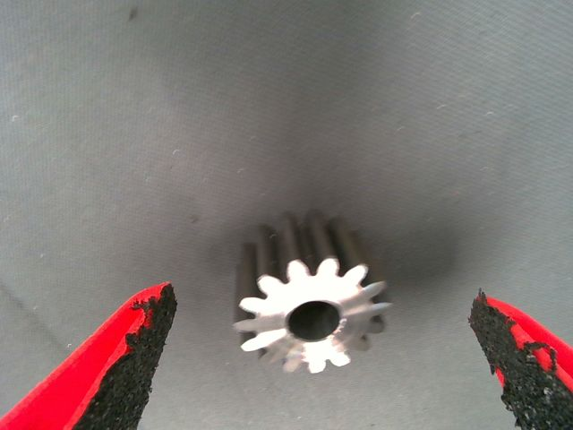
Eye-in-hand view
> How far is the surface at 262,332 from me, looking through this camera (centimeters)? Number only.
9.3
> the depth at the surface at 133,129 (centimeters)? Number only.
9.0
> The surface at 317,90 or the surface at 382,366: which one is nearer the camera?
surface at 317,90
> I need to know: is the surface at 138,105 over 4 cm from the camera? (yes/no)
yes
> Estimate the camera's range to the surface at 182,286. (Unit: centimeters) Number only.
11.6
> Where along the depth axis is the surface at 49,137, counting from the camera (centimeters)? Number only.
8.9
